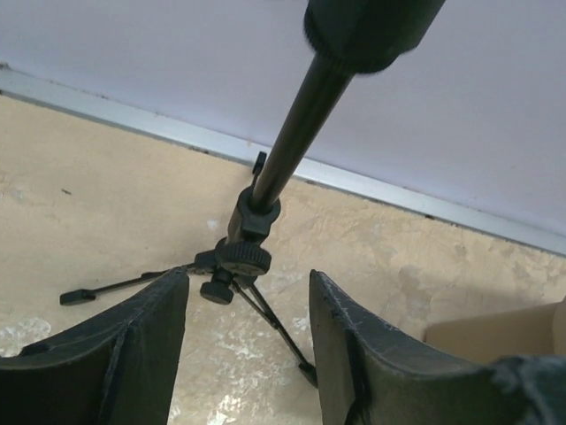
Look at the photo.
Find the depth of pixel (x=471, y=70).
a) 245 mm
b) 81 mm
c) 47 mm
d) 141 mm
a
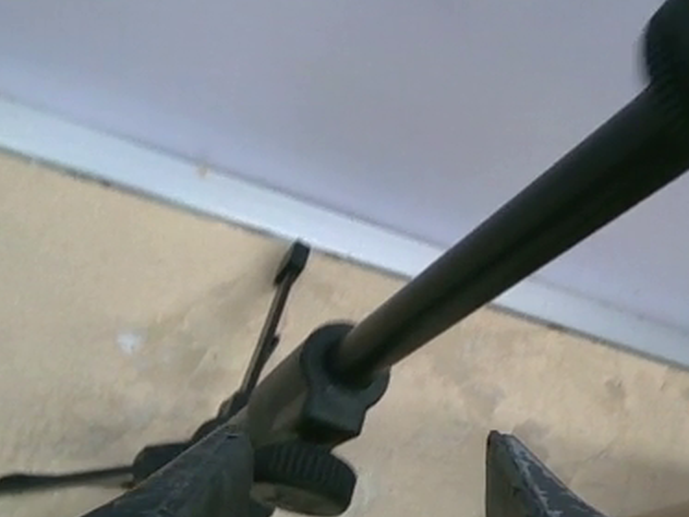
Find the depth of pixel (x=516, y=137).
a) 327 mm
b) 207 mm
a
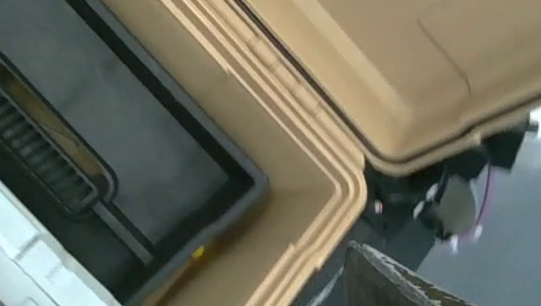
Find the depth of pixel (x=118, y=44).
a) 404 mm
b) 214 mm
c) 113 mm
a
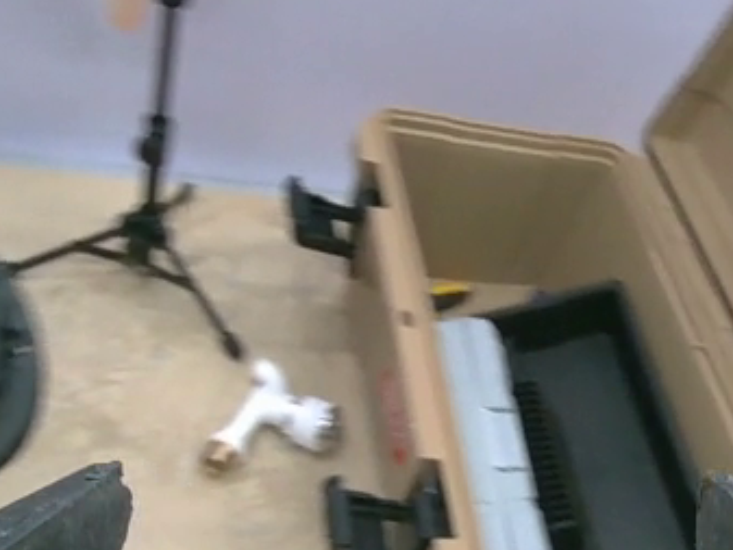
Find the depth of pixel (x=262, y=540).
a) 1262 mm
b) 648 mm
b
